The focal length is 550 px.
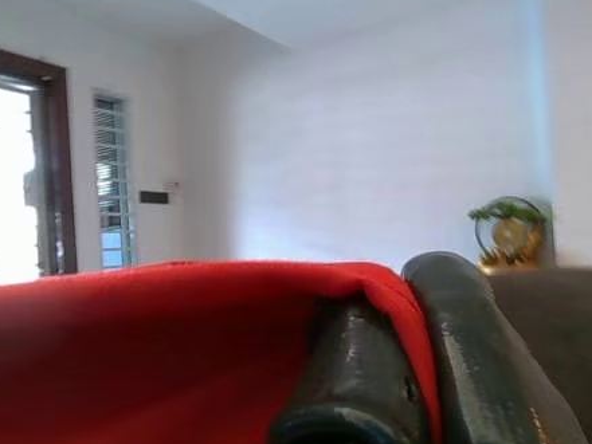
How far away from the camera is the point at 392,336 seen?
0.065 metres

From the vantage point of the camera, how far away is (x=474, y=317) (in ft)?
0.218

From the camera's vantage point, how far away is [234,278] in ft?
0.242

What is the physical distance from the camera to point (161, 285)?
7.6 cm

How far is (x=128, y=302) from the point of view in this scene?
77 mm

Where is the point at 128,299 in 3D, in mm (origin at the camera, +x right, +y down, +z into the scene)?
(-24, 11, 77)

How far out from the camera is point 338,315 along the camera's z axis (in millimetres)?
69

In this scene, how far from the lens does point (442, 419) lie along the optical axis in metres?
0.059

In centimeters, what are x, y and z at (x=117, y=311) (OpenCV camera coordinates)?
(-2.6, 1.3, 7.8)

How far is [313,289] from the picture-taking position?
7.2 centimetres

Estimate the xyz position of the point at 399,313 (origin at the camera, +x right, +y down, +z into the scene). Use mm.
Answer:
(13, 11, 67)

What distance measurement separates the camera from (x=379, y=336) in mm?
65
